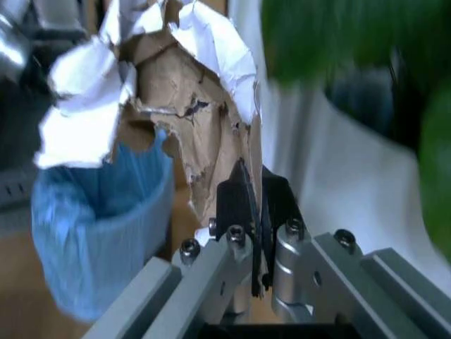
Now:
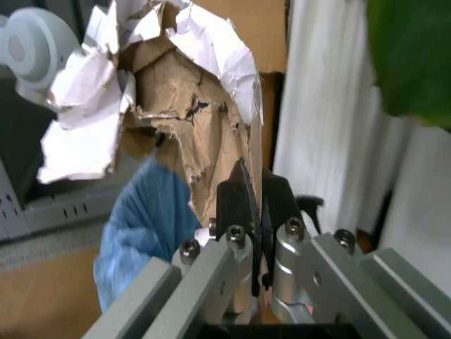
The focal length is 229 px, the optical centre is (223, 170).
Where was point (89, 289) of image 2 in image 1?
[32, 271]
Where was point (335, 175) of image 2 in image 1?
[267, 151]
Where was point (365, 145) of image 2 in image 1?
[291, 125]
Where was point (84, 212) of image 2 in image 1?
[20, 192]
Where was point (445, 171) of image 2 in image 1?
[333, 142]
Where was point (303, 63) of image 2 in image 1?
hidden
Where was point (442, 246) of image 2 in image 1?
[330, 198]
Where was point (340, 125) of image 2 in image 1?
[270, 107]
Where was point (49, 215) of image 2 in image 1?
out of view
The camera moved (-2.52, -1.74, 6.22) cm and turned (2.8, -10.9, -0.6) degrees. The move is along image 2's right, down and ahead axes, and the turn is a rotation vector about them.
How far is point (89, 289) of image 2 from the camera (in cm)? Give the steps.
Match in image 1: (32, 271)
Lens distortion: small, but non-square pixels can throw off triangulation
Depth by eye ≈ 64.1 cm
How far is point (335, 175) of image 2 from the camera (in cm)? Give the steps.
Match in image 1: (267, 151)
Lens distortion: small
Without the rotation = (267, 151) rotated by (-2.8, 10.9, 0.6) degrees = (314, 162)
Shift in x = 314 - 335 = -21 px
Pixels from centre = 314 - 223 = 91 px
Depth = (focal length × move right - pixels from centre × move ahead) / shift = (229 × (-2.52) - 91 × 6.22) / (-21) = (-577.08 - 566.02) / (-21) = -1143.1 / (-21) = 54.4 cm
